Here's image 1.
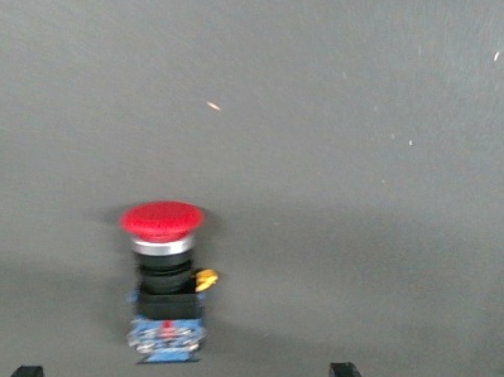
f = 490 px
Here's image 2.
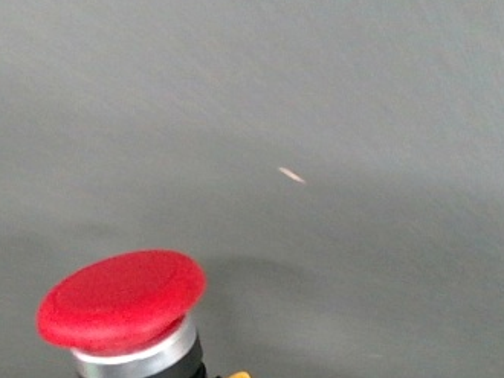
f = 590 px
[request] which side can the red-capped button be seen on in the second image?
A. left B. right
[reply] A. left
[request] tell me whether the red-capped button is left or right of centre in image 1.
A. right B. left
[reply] B. left
